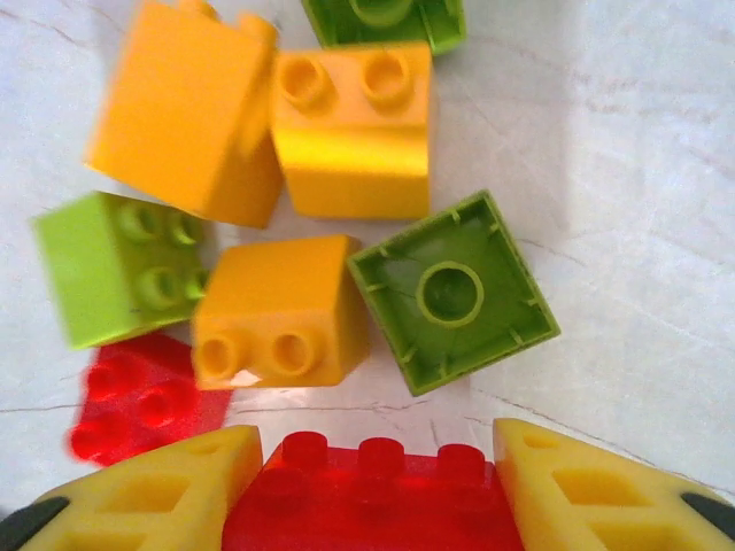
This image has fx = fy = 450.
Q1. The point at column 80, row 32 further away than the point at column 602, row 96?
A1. Yep.

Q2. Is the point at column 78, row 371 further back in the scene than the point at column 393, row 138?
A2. Yep.

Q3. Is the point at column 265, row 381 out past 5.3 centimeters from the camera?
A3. Yep.

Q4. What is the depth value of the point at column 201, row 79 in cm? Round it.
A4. About 9 centimeters.

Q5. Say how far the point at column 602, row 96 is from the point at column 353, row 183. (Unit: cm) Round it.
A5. ~6 centimeters

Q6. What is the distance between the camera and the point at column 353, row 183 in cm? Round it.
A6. Looks like 10 centimeters.

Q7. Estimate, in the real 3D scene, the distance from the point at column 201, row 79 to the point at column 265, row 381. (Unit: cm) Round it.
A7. Estimated: 6 centimeters.

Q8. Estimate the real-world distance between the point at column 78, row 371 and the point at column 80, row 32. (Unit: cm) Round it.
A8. Approximately 10 centimeters.

